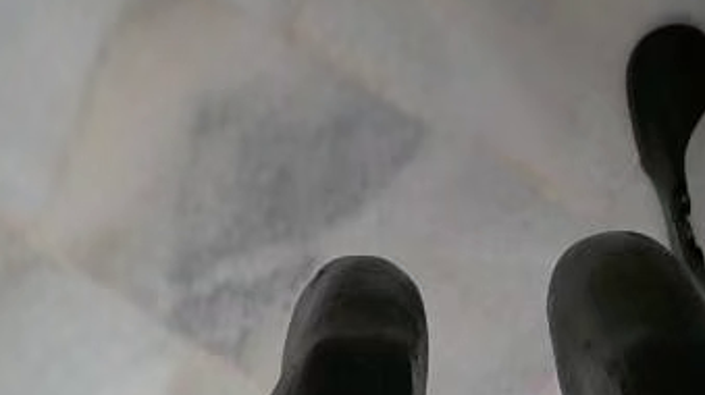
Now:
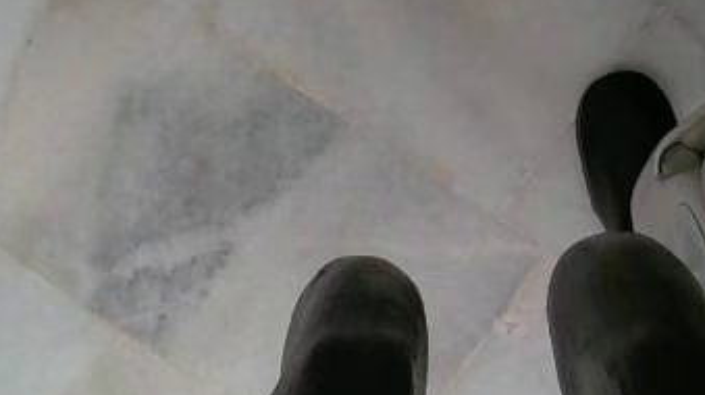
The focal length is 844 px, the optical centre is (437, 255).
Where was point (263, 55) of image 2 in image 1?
[345, 62]
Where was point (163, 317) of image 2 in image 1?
[245, 332]
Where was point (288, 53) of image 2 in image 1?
[371, 60]
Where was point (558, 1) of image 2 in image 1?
[651, 0]
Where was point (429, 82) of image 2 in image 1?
[518, 86]
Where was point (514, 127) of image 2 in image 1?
[607, 130]
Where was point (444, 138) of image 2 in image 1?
[534, 143]
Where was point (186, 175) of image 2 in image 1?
[267, 187]
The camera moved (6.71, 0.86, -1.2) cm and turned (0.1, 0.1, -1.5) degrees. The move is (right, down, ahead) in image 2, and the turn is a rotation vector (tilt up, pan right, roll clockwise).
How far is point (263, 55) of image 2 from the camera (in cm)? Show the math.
In image 1: (345, 62)
Lens distortion: small
Corrected for the turn = (345, 62) rotated by (-0.1, -0.1, 1.5) degrees = (349, 61)
Shift in x = 349 − 263 = 86 px
Pixels from centre = 349 − 437 = -88 px
Depth = (focal length × move right − pixels from centre × move ahead) ÷ shift = (844 × 6.71 − (-88) × (-1.2)) ÷ 86 = (5663.24 − 105.6) ÷ 86 = 5557.64 ÷ 86 = 64.6 cm
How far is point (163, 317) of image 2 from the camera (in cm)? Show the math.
In image 1: (245, 332)
Lens distortion: small
Corrected for the turn = (245, 332) rotated by (-0.1, -0.1, 1.5) degrees = (241, 328)
Shift in x = 241 − 163 = 78 px
Pixels from centre = 241 − 437 = -196 px
Depth = (focal length × move right − pixels from centre × move ahead) ÷ shift = (844 × 6.71 − (-196) × (-1.2)) ÷ 78 = (5663.24 − 235.2) ÷ 78 = 5428.04 ÷ 78 = 69.6 cm
